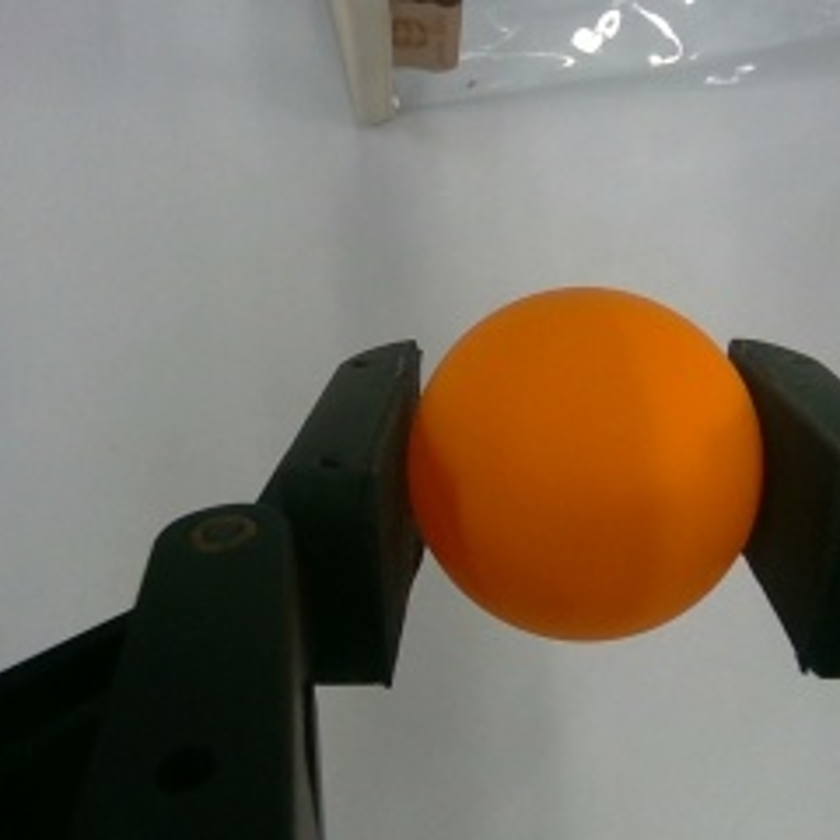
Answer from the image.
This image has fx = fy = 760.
- Give me the range from the camera to the orange ball. Round it. Answer in a sentence.
- From the viewpoint of this photo, the orange ball is 3 in away.
